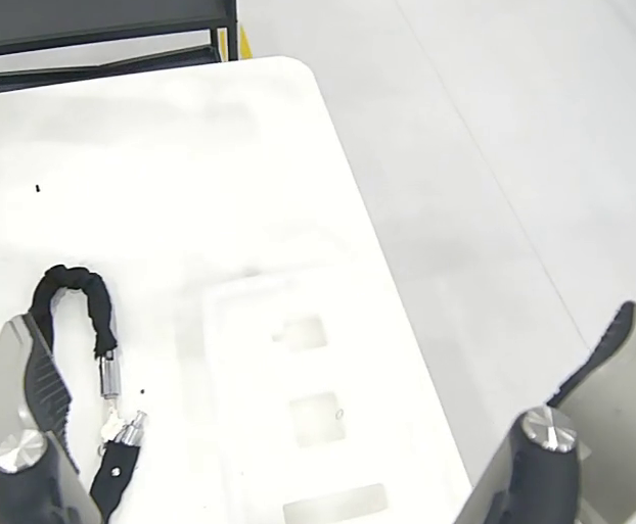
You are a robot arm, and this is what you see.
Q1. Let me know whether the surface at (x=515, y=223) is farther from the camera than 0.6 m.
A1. yes

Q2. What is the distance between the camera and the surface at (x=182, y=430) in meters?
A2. 0.486 m

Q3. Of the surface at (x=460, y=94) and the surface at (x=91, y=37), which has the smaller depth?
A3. the surface at (x=91, y=37)

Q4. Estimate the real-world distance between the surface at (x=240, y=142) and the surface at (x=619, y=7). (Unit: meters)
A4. 2.018 m

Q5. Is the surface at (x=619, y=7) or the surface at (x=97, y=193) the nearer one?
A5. the surface at (x=97, y=193)

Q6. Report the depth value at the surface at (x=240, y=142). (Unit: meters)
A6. 0.667 m

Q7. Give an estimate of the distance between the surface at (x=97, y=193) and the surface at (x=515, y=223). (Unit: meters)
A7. 1.142 m

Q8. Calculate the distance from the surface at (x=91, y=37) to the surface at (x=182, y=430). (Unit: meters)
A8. 0.942 m

